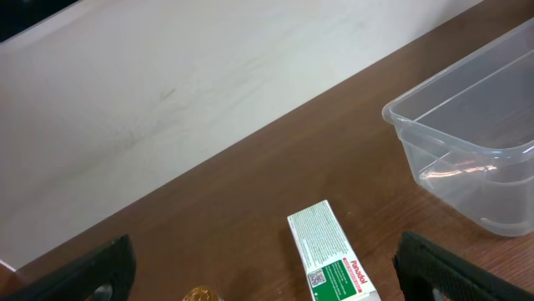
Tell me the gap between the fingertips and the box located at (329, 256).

Approximately 0.179 m.

